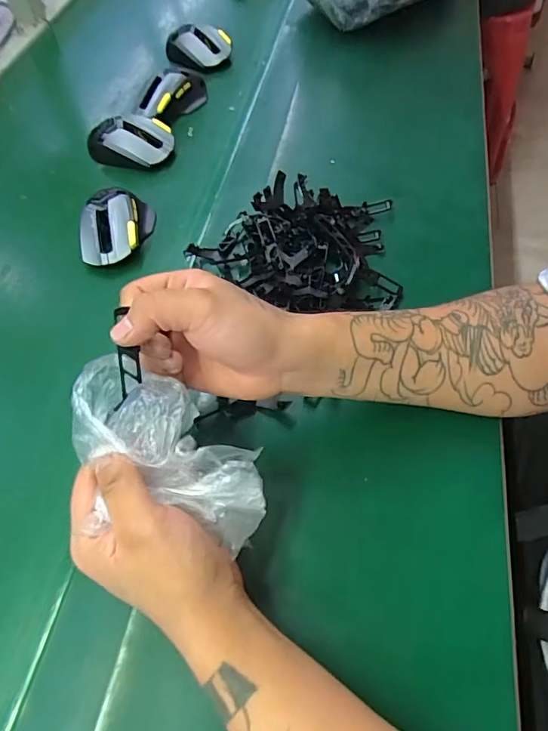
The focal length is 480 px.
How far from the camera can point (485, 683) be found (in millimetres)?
300

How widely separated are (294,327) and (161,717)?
257 millimetres

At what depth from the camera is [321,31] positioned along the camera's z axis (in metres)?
0.717

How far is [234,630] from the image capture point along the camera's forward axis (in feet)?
0.866

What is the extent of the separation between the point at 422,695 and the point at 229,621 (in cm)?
13.4

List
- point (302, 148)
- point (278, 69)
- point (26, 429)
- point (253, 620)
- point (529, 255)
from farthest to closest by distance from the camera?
point (529, 255), point (26, 429), point (278, 69), point (302, 148), point (253, 620)

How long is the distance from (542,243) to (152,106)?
124.6 cm

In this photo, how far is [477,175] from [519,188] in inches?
43.11

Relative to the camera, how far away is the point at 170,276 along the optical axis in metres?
0.325

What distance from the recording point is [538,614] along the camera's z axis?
37.4 centimetres

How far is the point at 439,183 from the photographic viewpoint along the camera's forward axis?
0.565 m

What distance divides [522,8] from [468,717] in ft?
4.883

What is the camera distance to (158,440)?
285 mm

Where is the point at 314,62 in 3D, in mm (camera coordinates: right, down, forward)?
(59, -440, 702)

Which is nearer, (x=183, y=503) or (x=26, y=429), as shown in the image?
(x=183, y=503)

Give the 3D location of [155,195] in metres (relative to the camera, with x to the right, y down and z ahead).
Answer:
(-0.135, -0.195, 0.552)

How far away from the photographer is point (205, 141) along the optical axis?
1.984 feet

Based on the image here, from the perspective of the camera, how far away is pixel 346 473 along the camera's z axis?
14.78 inches

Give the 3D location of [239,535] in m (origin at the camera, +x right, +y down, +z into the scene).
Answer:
(-0.021, 0.104, 0.296)

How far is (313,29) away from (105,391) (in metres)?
0.687

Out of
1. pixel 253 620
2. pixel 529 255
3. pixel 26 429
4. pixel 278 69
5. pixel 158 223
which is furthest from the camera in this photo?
pixel 529 255

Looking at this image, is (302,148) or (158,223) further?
(302,148)

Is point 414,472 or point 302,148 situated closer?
point 414,472
